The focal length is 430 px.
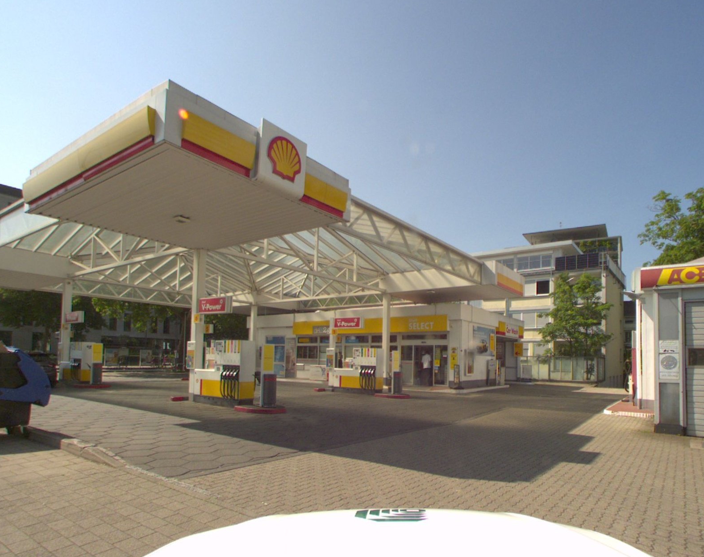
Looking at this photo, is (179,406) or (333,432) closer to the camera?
(333,432)

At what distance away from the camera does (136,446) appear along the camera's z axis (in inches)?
267

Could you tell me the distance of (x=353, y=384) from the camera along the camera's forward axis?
18255 millimetres

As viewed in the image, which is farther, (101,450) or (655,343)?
(655,343)

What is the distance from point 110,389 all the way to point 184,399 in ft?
19.6

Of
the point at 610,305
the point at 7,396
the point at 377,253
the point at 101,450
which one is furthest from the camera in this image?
the point at 610,305

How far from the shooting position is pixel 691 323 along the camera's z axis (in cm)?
917

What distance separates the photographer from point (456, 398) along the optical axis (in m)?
16.4

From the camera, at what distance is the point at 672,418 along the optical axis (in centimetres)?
897

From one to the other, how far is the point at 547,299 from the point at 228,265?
1015 inches

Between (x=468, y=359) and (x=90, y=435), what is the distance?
17660 mm

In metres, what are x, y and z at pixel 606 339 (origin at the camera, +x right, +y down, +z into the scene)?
(17.85, 4.12, 28.69)

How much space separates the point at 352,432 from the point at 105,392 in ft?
40.8

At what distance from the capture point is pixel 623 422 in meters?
10.2

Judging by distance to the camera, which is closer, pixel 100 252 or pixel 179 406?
pixel 179 406

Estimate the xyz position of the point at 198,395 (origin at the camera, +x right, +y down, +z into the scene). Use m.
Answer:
(-4.78, 3.65, 13.64)

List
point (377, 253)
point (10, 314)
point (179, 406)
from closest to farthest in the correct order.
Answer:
point (179, 406), point (377, 253), point (10, 314)

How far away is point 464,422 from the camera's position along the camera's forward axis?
1039 centimetres

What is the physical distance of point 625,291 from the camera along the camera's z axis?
12.8m

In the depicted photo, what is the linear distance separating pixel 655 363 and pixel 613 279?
99.9ft

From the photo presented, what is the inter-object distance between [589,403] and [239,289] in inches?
910

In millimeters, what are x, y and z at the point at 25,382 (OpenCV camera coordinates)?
(-5318, 1717, 7351)

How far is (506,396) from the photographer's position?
17477 millimetres
